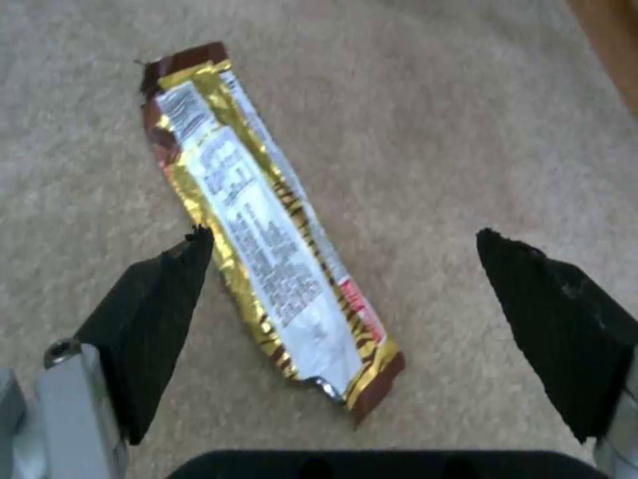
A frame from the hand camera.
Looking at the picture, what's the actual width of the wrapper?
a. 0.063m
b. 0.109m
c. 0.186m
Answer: a
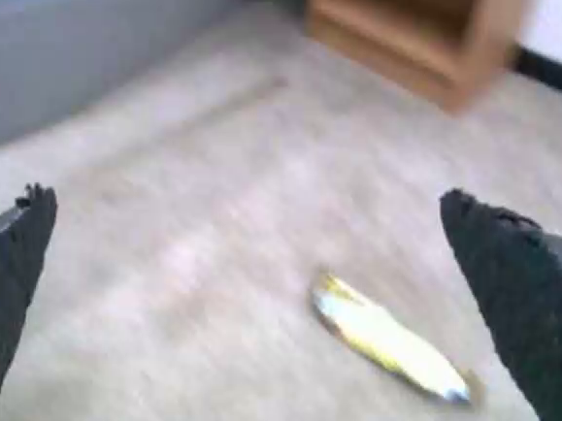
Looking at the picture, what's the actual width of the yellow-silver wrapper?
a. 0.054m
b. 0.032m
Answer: a
